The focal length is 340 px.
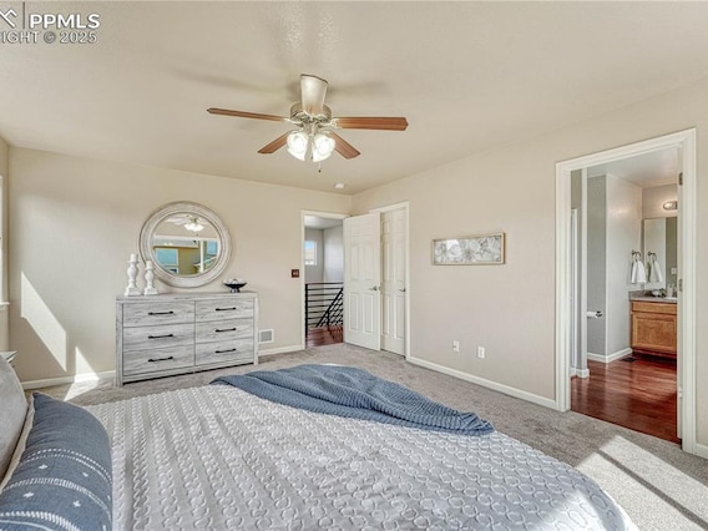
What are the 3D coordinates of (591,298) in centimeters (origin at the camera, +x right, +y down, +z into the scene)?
(328, 46, 483)

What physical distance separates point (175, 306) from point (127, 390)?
95cm

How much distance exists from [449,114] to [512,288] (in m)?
1.82

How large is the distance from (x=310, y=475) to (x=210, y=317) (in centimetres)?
333

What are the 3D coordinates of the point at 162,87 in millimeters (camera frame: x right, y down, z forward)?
(-1334, -1236, 2321)

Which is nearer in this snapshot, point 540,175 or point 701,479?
point 701,479

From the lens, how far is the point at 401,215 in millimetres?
5054

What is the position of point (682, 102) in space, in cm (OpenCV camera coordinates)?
(230, -114, 246)

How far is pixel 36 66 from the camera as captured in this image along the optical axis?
2066 mm

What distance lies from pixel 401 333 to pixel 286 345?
1.74 meters

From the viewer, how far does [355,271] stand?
5.60m

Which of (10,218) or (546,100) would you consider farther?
(10,218)

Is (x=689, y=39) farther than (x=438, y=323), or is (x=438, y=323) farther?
(x=438, y=323)

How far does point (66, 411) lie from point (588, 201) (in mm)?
5855

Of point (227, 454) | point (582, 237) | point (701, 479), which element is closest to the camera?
point (227, 454)

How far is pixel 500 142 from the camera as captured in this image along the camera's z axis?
347 centimetres

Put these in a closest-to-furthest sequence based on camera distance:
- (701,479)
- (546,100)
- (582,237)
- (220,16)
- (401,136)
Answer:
(220,16), (701,479), (546,100), (401,136), (582,237)

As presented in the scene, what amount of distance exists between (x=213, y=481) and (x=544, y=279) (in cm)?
315

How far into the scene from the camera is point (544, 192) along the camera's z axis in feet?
10.6

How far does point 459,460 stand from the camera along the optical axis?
119 centimetres

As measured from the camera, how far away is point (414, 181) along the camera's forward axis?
463 centimetres

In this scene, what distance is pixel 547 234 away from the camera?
3204 millimetres

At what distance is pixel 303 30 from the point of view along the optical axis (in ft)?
5.92
